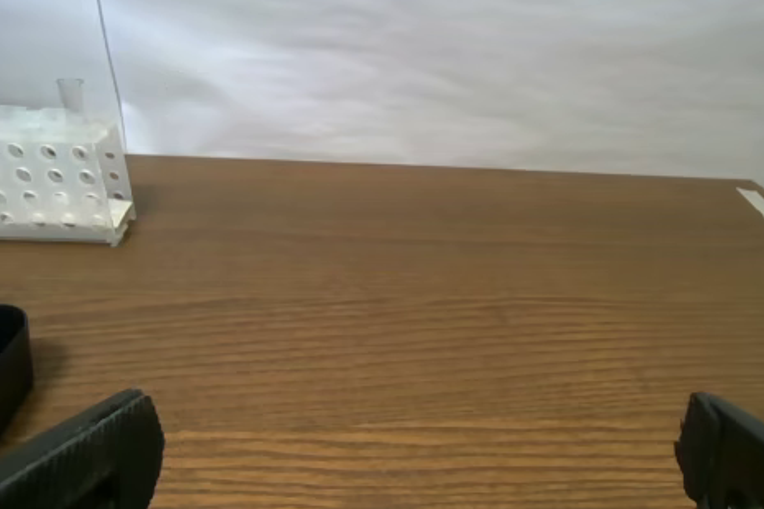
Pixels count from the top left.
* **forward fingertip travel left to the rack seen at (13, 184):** 30.5cm
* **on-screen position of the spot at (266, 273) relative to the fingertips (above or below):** above
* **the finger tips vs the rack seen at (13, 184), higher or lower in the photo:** lower
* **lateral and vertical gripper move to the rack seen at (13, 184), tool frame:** 31.3cm left and 6.8cm down
